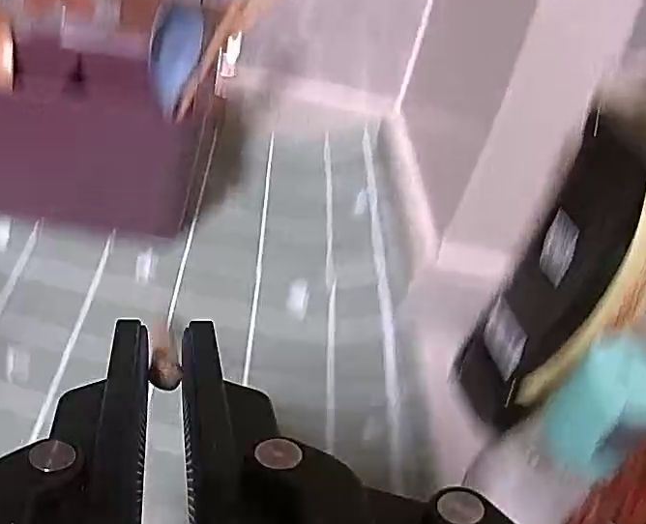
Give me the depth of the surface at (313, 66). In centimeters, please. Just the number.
49.9

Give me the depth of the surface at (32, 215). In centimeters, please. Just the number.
36.3

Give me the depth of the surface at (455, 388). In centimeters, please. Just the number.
37.4

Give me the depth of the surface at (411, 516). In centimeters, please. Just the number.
7.7

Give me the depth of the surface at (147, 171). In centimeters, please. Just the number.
34.9

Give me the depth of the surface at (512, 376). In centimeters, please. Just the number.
32.6

